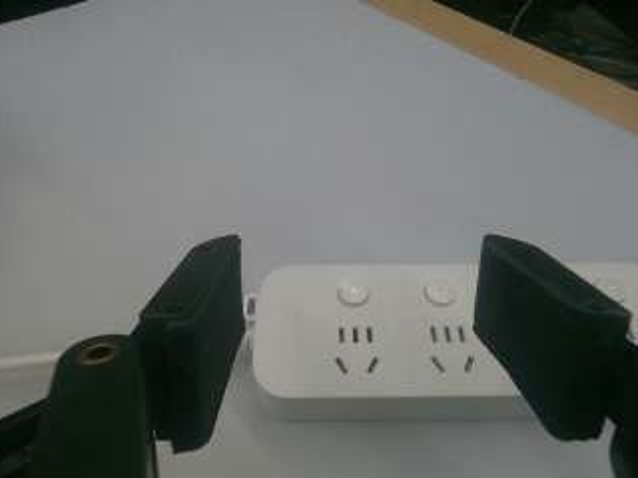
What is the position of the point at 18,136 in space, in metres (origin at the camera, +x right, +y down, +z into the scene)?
(-0.230, -0.079, 0.326)

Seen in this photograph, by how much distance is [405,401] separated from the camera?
182 millimetres

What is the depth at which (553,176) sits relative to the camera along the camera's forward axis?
12.09 inches

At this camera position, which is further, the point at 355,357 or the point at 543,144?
the point at 543,144

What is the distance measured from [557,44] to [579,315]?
211.3 centimetres

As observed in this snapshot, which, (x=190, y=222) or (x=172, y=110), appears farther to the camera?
(x=172, y=110)

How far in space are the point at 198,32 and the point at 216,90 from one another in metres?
0.105

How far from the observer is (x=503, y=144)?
0.327 m

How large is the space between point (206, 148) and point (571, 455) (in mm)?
285

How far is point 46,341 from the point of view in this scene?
225mm

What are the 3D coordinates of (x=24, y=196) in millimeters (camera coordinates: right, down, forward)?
(-199, -29, 289)

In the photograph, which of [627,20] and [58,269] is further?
[627,20]

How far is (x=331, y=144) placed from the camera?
1.064 ft

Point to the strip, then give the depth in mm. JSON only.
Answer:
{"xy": [407, 337], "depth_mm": 195}

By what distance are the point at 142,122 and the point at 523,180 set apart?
288 millimetres

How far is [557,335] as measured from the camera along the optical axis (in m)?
0.074

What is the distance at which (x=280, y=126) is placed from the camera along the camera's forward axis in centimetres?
33.6

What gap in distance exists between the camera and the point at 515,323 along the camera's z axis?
0.086m
